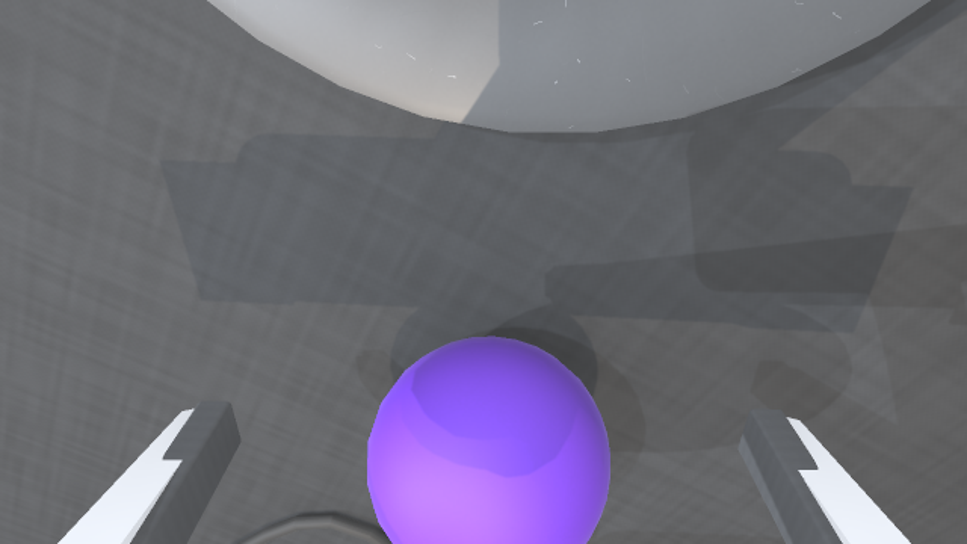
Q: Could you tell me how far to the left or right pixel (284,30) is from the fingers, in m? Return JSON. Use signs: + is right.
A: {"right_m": -0.036}
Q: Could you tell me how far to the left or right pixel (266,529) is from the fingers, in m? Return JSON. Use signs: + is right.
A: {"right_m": -0.078}
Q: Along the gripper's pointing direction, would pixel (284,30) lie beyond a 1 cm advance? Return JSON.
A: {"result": true}
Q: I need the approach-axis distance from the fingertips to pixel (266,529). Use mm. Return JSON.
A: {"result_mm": 49}
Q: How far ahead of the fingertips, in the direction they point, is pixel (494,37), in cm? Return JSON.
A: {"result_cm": 2.8}
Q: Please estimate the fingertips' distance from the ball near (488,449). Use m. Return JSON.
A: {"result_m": 0.005}
